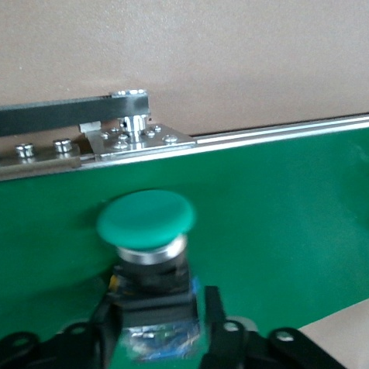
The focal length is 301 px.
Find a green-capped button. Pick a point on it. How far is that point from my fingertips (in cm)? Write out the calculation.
Where the fingertips would meet: at (164, 303), depth ≈ 16.4 cm
Green-capped button: at (147, 219), depth ≈ 13.0 cm
Ahead = object depth − fingertip depth = 13.0 − 16.4 = -3.4 cm
Right of the fingertips ≈ -0.5 cm
Down from the fingertips ≈ -4.9 cm
Distance = √(ahead² + right² + down²) = √((-3.4)² + (-0.5)² + (-4.9)²) = 6.0 cm
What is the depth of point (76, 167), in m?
0.130
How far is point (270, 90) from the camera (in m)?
0.233
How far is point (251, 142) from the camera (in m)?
0.157
